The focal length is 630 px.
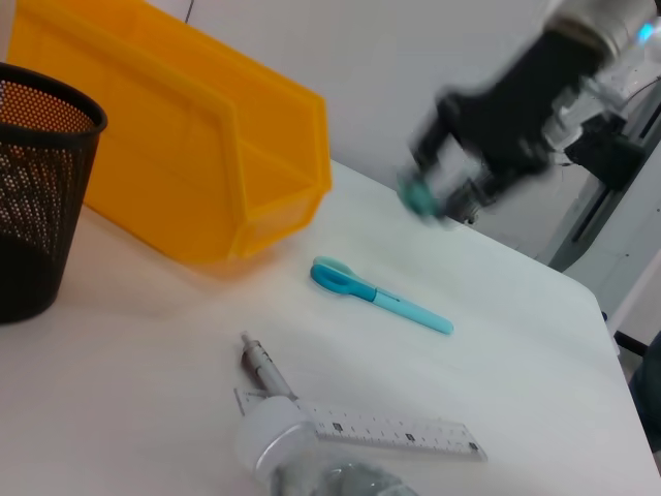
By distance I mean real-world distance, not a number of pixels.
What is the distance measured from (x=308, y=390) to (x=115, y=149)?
0.649 ft

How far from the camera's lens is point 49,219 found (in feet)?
0.977

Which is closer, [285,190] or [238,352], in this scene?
[238,352]

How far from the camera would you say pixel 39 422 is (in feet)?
0.877

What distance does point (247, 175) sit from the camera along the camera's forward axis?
50.8cm

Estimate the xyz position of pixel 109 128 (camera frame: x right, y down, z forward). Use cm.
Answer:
(-13.6, -7.8, 40.4)

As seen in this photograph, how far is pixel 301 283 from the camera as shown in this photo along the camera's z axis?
0.469 metres

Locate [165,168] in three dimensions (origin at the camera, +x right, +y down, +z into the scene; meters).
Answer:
(-0.099, -0.051, 0.396)

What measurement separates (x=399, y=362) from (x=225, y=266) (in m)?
0.138

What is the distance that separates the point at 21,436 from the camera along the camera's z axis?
0.257 metres

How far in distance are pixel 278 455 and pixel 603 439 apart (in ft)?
0.972

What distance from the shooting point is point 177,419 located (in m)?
0.300

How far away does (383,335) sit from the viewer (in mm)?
450

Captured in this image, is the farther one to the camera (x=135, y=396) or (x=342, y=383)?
(x=342, y=383)

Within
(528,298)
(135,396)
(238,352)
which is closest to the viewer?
(135,396)

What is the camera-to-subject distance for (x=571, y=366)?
0.536m

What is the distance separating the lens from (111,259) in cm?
39.5

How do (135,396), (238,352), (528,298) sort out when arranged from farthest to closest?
(528,298) → (238,352) → (135,396)

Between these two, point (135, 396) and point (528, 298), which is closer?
point (135, 396)

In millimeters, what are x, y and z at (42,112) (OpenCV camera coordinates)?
(-143, -71, 325)

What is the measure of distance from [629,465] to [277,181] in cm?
32.4

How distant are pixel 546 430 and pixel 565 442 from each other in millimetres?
13

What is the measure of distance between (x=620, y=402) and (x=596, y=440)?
87 mm
